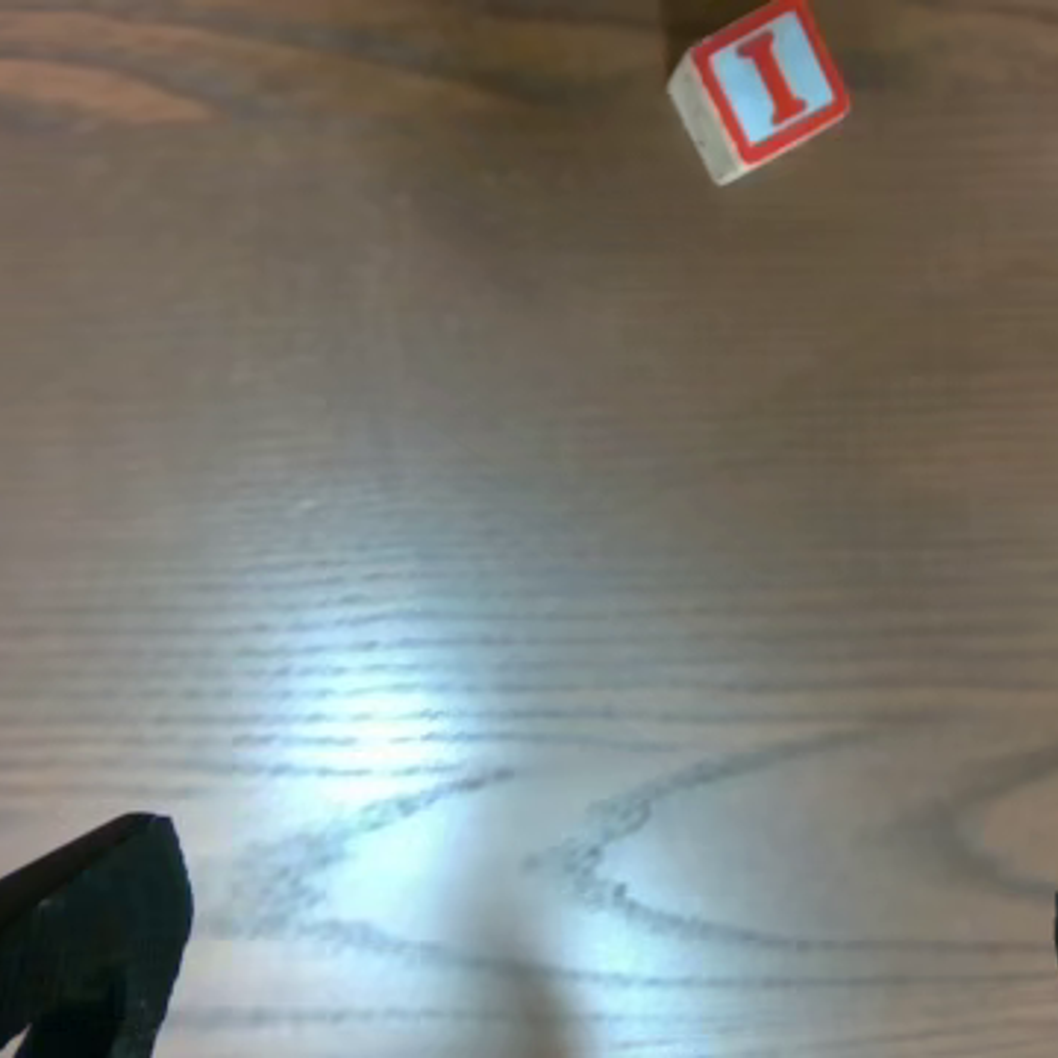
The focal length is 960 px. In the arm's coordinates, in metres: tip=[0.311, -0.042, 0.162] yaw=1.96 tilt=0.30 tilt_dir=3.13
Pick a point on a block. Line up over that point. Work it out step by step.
Block: pixel (762, 98)
Spot straight below the gripper: (537, 540)
Error right in the image ≈ 0.051 m
Error up in the image ≈ 0.109 m
Image right, in the arm's axes = (cos(yaw), sin(yaw)) = (cos(1.96), sin(1.96)) = (-0.379, 0.925)
Image up, in the arm's axes = (-sin(yaw), cos(yaw)) = (-0.925, -0.379)
Move = error right × image right + error up × image up = 0.051 × (-0.379, 0.925) + 0.109 × (-0.925, -0.379) = (-0.120, 0.006) m
Goal = tip + move = (0.311, -0.042) + (-0.120, 0.006) = (0.191, -0.036) m
Length of the move = √((-0.120)² + 0.006²) = 0.120 m
Lined up before the move (within 0.02 m)? 0.120 ≥ 0.02, so no
